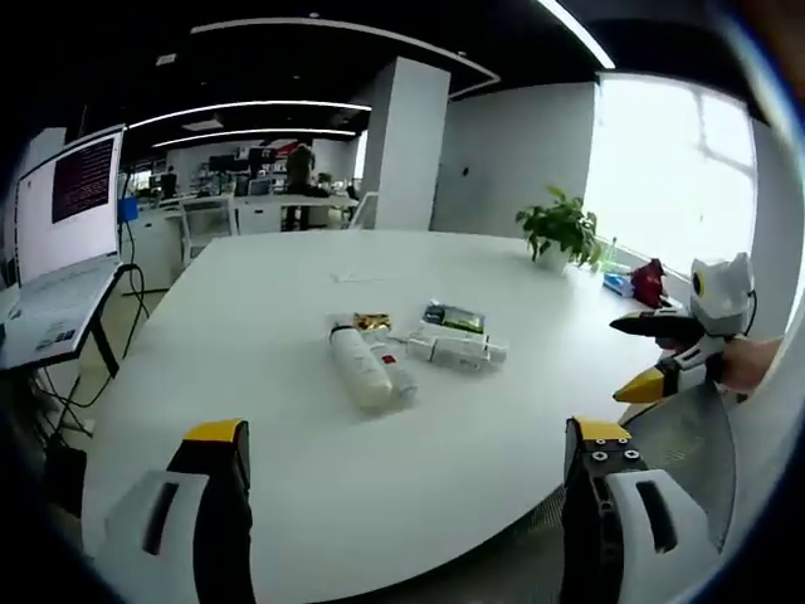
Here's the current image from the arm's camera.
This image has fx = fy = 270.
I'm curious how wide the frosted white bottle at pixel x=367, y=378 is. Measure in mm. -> Around 48 millimeters across.
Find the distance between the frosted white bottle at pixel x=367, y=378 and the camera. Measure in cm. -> Somewhere near 29.0 centimeters.
